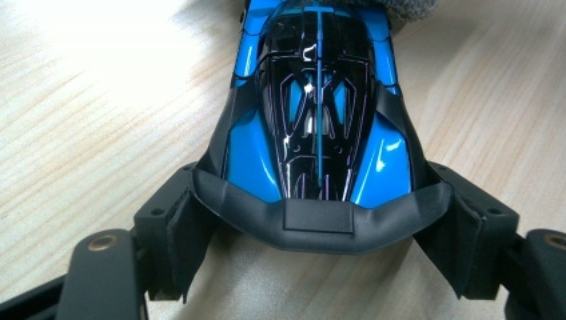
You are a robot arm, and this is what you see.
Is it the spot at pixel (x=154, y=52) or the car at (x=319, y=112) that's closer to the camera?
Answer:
The car at (x=319, y=112)
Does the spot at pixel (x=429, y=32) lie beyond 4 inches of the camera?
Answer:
Yes
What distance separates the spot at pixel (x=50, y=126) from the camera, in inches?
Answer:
5.0 inches
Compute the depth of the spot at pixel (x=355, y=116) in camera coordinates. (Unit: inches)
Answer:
3.2 inches
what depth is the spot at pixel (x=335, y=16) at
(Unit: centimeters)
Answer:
9.7 centimeters
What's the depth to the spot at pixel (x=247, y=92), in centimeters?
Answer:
8.9 centimeters
